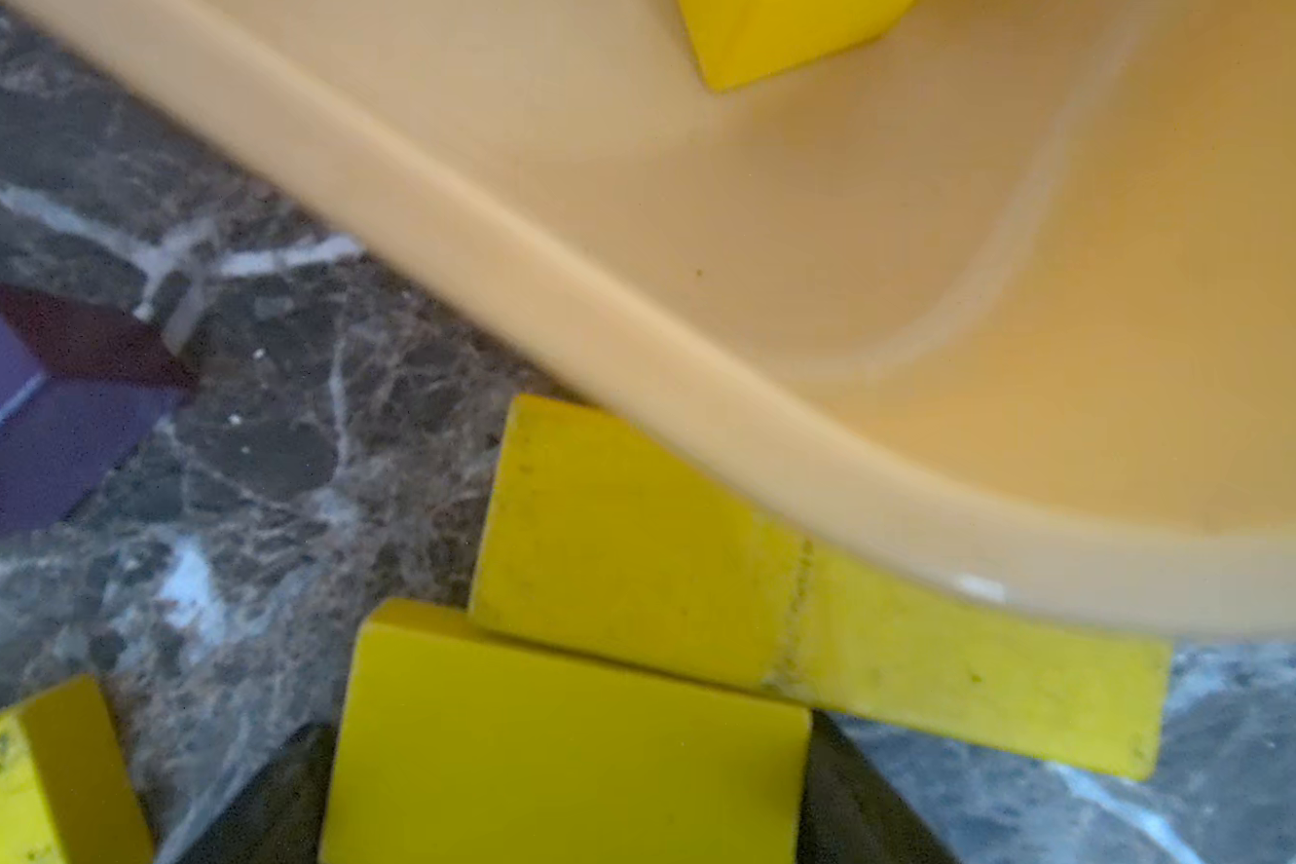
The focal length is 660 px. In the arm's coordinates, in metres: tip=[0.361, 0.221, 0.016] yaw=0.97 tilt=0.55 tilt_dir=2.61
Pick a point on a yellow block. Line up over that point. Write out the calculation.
Yellow block: at (560, 778)
Where the gripper would land: (565, 747)
Error right in the picture ≈ 0.000 m
Error up in the picture ≈ 0.002 m
Picture right, in the arm's axes = (cos(yaw), sin(yaw)) = (cos(0.97), sin(0.97)) = (0.565, 0.825)
Picture up, in the arm's axes = (-sin(yaw), cos(yaw)) = (-0.825, 0.565)
Move = error right * picture right + error up * picture up = 0.000 * (0.565, 0.825) + 0.002 * (-0.825, 0.565) = (-0.002, 0.001) m
Goal = tip + move = (0.361, 0.221) + (-0.002, 0.001) = (0.359, 0.222) m
Distance to move = sqrt((-0.002)^2 + 0.001^2) = 0.002 m
Lined up before moving (within 0.02 m)? 0.002 < 0.02, so yes
